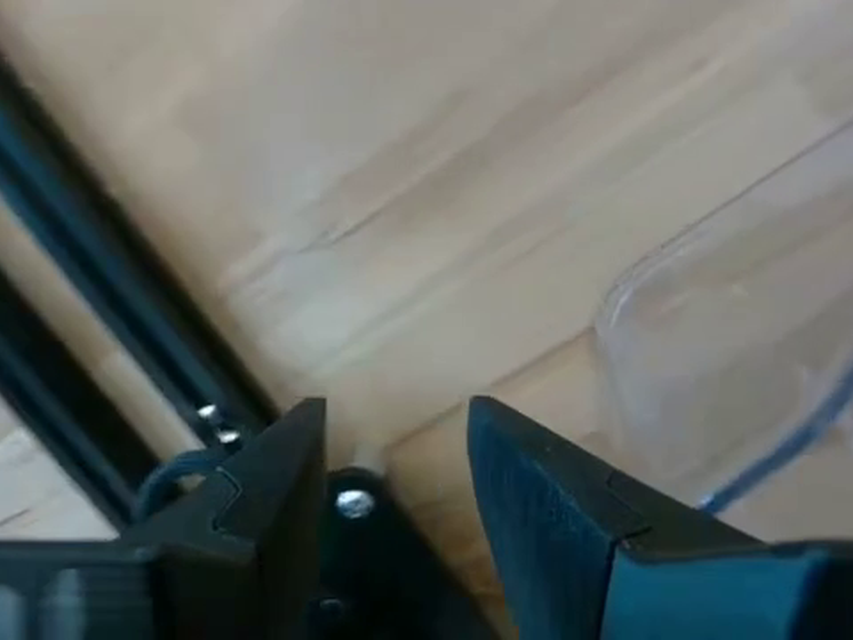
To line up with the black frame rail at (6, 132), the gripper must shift left.
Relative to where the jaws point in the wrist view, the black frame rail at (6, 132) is 0.05 m up.
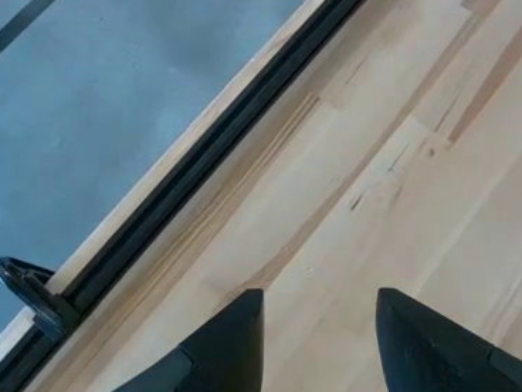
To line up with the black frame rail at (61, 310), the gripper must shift left.
